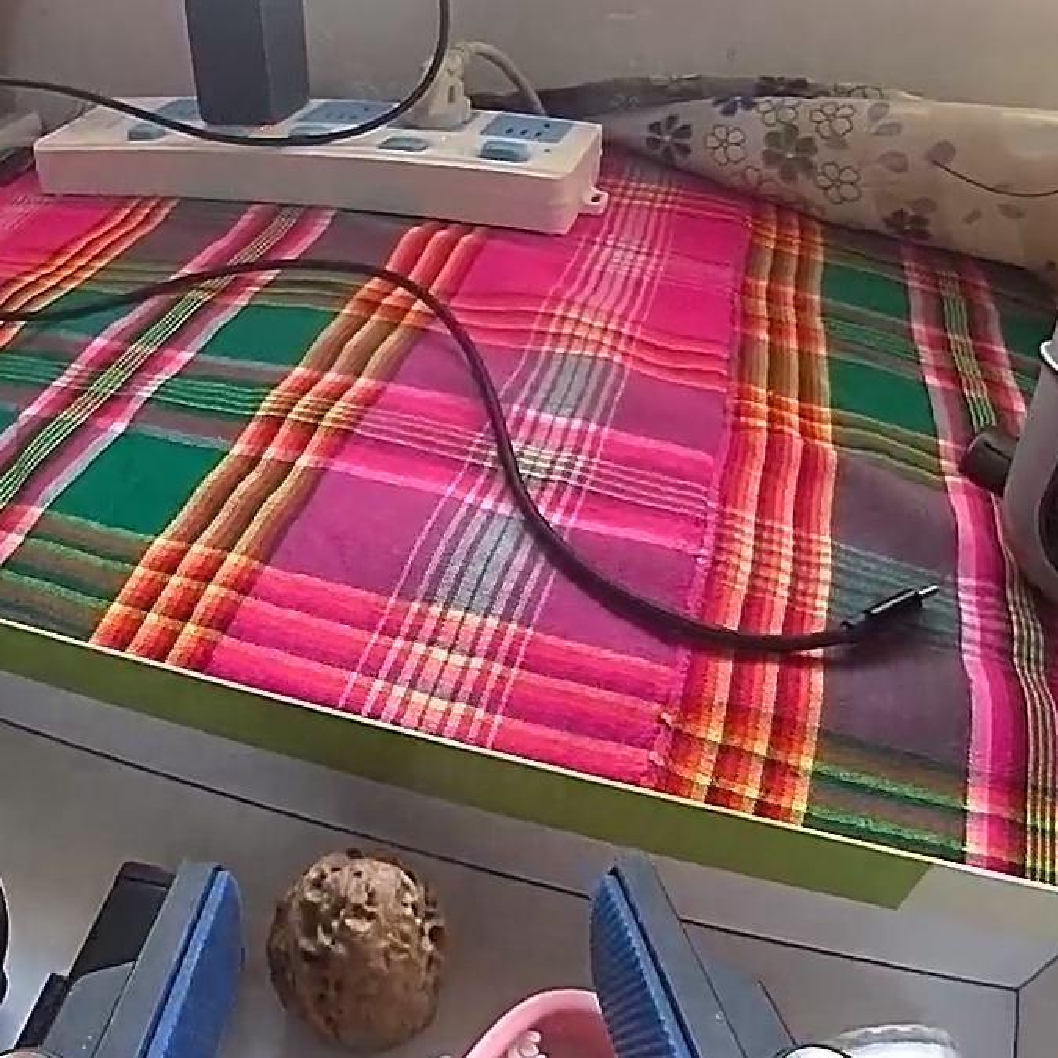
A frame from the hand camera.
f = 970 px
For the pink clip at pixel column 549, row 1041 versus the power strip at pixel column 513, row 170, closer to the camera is the pink clip.
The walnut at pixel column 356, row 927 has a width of 2.6 centimeters.
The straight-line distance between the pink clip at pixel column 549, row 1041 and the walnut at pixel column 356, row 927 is 3.4 centimeters.
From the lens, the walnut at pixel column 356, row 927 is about 13.5 centimeters away.
